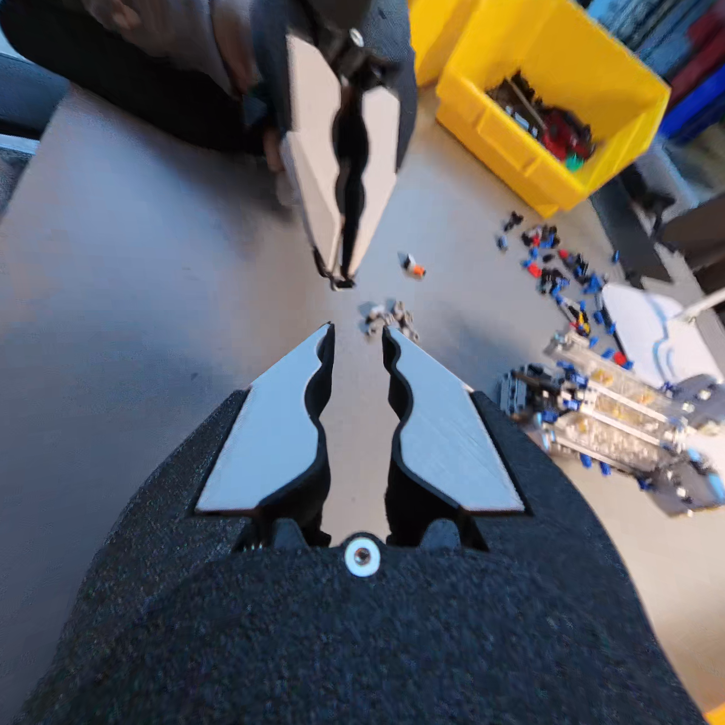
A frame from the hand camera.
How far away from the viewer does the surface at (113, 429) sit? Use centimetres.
~14.8 cm.
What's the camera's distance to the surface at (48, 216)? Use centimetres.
~17.5 cm.
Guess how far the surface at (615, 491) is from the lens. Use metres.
~0.245 m.
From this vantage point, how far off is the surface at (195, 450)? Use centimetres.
~7.6 cm.
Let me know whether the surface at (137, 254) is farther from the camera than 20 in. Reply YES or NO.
NO.
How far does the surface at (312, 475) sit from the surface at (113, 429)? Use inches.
~5.3 in.
